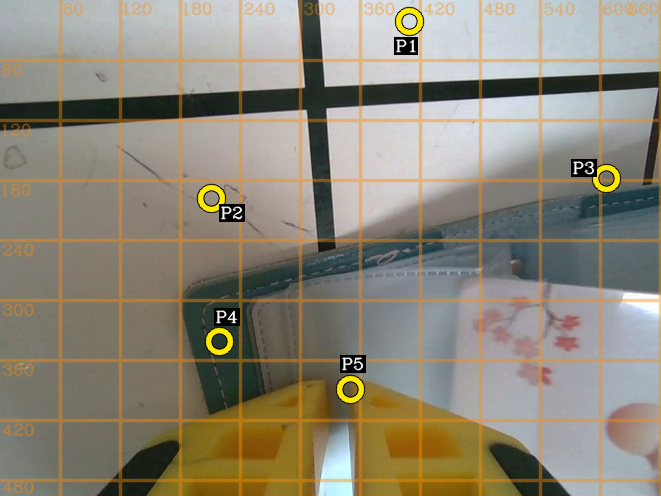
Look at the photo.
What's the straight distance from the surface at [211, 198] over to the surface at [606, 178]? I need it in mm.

105

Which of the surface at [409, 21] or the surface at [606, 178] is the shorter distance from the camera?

surface at [409, 21]

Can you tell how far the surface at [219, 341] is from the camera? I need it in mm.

81

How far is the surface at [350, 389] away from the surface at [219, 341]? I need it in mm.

28

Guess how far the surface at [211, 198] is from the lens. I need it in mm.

77

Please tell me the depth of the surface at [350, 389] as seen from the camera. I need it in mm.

84

